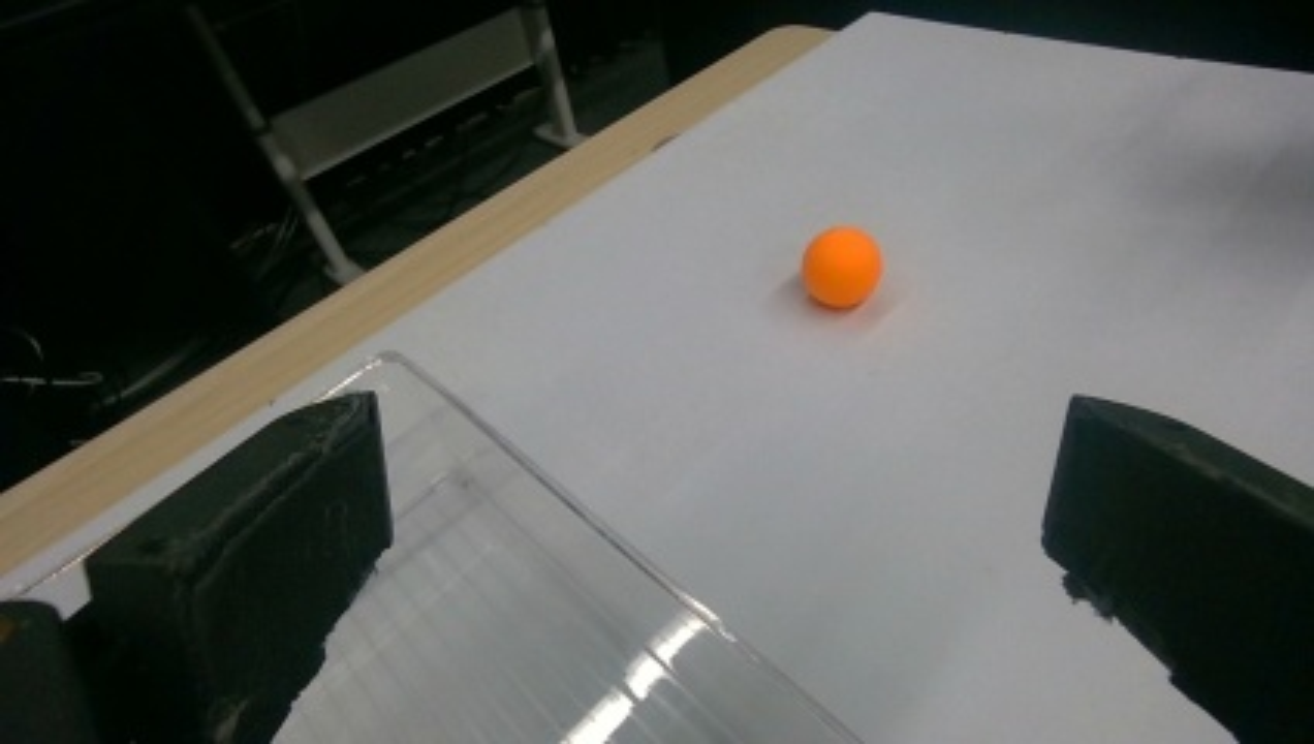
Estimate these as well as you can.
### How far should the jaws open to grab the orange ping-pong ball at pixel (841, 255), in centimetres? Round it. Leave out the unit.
4

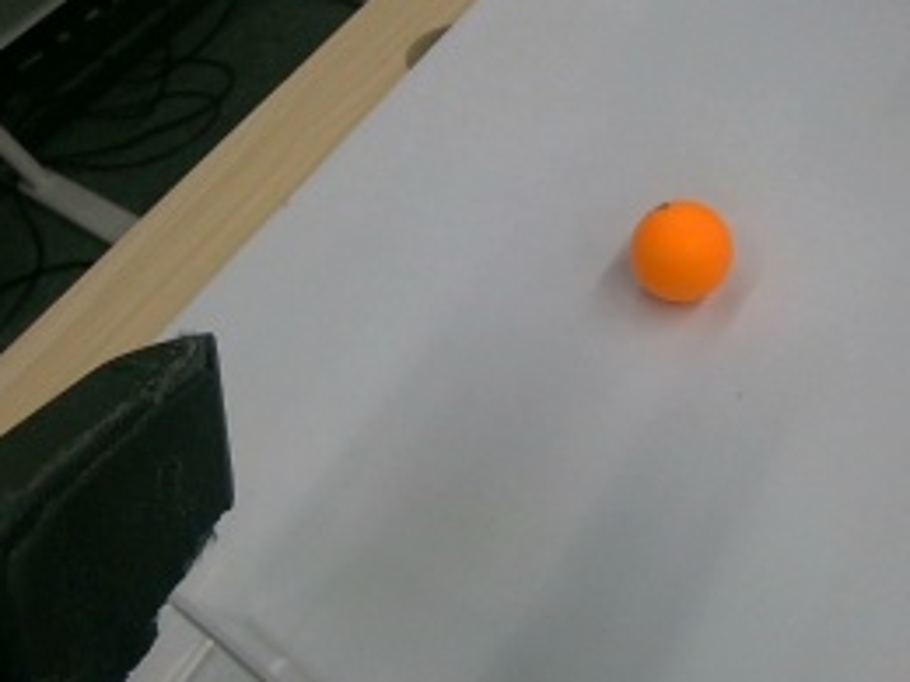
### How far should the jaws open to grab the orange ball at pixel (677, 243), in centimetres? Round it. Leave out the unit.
4

